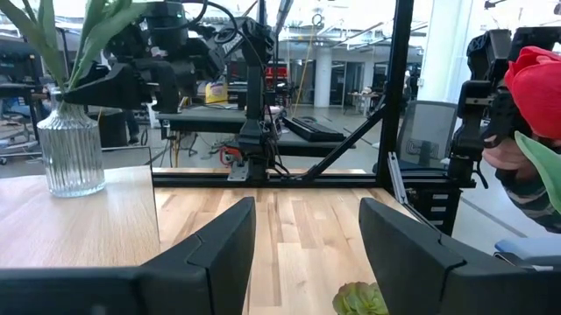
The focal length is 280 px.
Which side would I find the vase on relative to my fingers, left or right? Left
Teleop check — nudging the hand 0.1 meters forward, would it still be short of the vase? Yep
